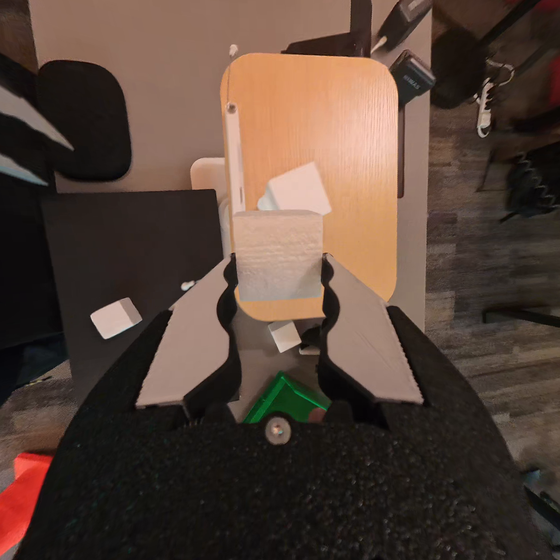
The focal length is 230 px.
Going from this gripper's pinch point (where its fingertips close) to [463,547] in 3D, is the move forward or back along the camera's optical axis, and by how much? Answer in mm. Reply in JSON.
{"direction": "back", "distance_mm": 115}

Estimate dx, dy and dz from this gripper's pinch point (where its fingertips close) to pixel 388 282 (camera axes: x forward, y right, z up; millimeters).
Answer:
(194, 160, -17)

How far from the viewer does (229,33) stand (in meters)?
0.442

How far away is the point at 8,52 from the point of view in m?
0.997

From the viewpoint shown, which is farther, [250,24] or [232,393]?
[250,24]

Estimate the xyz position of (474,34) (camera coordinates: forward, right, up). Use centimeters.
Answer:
(138.8, 115.2, 145.2)

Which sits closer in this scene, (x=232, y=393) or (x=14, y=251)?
(x=232, y=393)

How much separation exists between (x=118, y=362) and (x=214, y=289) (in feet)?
0.141

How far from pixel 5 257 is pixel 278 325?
0.444 metres

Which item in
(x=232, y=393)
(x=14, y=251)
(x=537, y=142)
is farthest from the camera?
(x=537, y=142)

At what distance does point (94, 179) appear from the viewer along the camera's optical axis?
419 millimetres

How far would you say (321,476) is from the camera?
0.045 m

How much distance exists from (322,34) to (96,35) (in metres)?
0.414

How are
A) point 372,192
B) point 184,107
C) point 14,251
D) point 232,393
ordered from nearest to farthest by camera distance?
1. point 232,393
2. point 372,192
3. point 14,251
4. point 184,107

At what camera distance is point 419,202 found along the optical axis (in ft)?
1.825

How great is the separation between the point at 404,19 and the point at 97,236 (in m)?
0.698

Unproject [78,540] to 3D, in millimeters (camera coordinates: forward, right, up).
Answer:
(38, -32, -42)

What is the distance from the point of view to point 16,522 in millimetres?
956

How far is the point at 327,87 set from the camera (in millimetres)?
308

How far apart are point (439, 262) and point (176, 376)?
1.774 metres

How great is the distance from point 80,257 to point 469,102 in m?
2.083

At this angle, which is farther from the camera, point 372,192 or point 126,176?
point 126,176

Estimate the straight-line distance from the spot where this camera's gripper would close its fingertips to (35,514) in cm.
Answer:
13.1

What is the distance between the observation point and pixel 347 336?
80mm

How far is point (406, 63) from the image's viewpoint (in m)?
0.429

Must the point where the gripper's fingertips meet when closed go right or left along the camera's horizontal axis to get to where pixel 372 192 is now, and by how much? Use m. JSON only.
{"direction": "right", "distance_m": 0.130}

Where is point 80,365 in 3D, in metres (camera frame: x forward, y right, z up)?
(0.425, -0.360, -0.155)
